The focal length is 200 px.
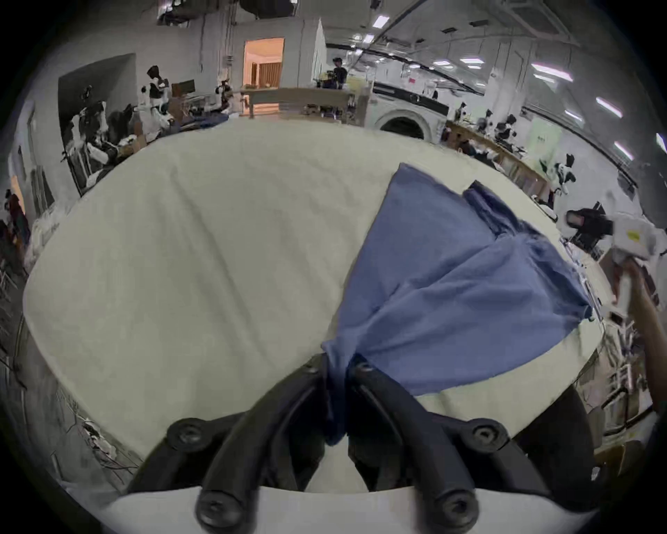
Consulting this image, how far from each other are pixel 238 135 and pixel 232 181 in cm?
36.5

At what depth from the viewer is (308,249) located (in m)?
0.207

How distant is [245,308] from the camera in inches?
6.11

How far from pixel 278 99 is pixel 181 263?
1.467 metres

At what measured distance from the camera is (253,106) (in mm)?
1122

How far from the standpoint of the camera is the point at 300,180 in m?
0.301

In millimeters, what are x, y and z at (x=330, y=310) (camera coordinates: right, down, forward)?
(-3, 37, 166)

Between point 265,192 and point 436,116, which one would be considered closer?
point 265,192

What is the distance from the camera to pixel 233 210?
23.1 centimetres

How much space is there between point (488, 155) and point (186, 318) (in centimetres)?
485.5

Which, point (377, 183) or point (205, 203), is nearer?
point (205, 203)

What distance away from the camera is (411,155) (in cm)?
53.8

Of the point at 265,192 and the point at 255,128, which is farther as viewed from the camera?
the point at 255,128

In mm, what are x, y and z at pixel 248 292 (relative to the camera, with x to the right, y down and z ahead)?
(-76, 22, 165)

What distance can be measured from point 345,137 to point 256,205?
1.572 feet

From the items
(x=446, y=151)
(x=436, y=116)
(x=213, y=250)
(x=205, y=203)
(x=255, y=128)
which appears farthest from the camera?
(x=436, y=116)

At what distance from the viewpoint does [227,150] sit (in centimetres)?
38.1

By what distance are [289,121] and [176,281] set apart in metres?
0.848

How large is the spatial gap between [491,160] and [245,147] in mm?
4618

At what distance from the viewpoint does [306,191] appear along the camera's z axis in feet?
0.922

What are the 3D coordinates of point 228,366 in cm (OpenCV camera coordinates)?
(-8.1, 7.6, 12.5)

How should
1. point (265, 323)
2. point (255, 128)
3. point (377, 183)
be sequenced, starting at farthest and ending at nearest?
point (255, 128) > point (377, 183) > point (265, 323)

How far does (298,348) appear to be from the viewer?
143 mm
